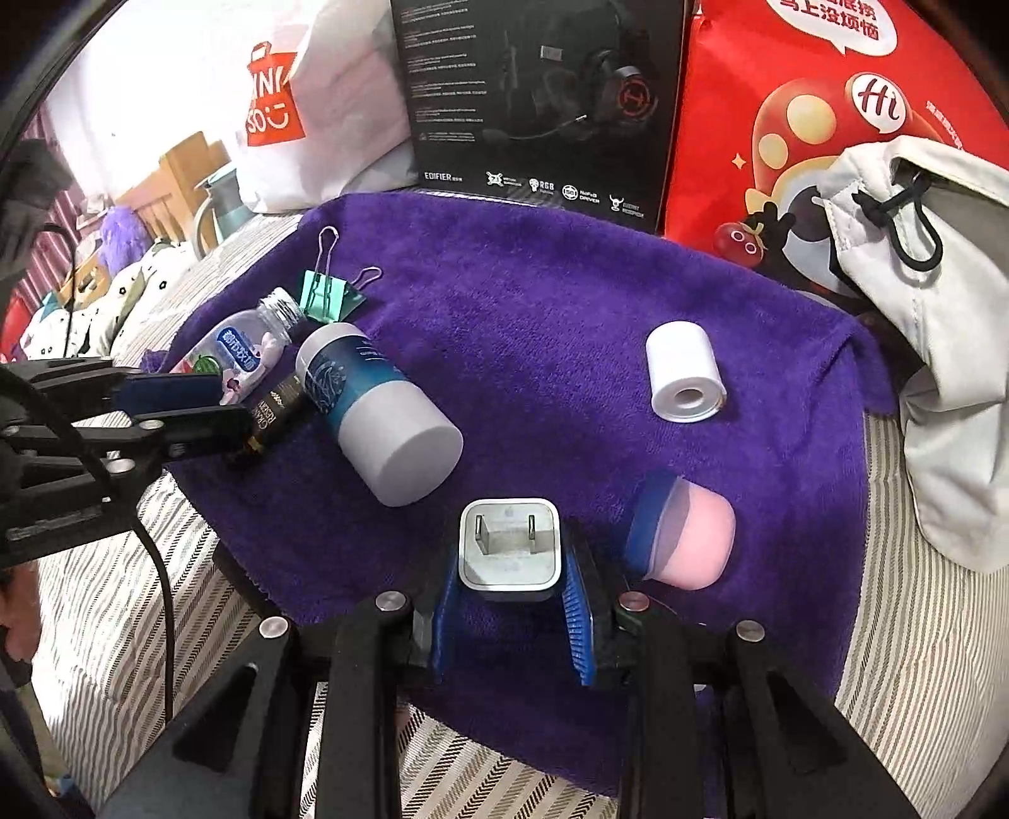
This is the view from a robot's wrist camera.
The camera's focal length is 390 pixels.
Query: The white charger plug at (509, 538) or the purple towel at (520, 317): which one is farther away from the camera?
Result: My answer is the purple towel.
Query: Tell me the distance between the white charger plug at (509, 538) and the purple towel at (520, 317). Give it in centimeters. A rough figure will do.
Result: Around 12 cm.
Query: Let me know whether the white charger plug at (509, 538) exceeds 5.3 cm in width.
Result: no
